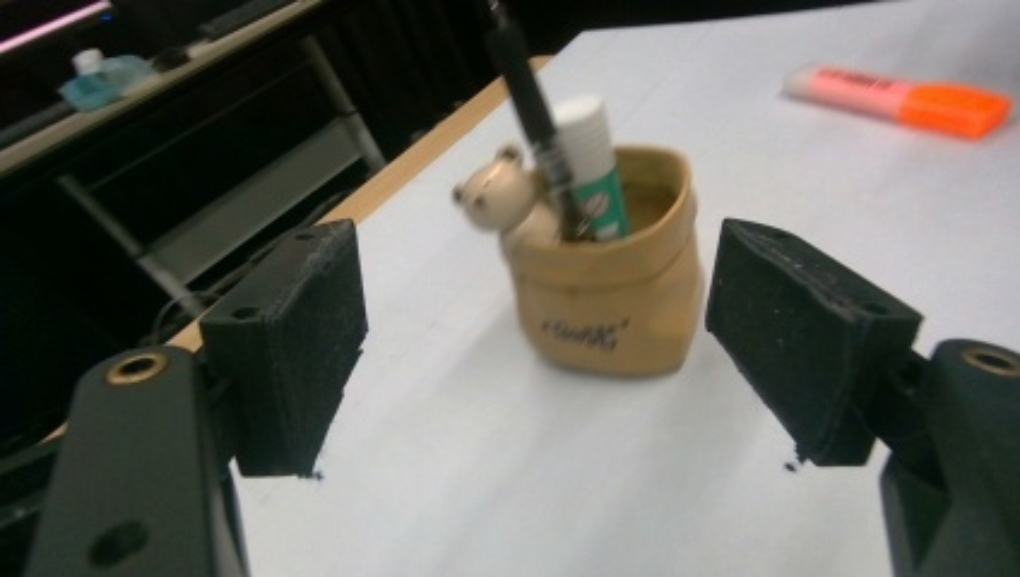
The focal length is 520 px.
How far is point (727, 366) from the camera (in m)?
0.216
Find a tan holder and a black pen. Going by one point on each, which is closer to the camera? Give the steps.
Tan holder: pixel (609, 294), depth ≈ 19.1 cm
Black pen: pixel (508, 51), depth ≈ 16.8 cm
Depths: 16.8 < 19.1
Closer: black pen
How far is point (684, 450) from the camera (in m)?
0.196
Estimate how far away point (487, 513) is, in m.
0.204
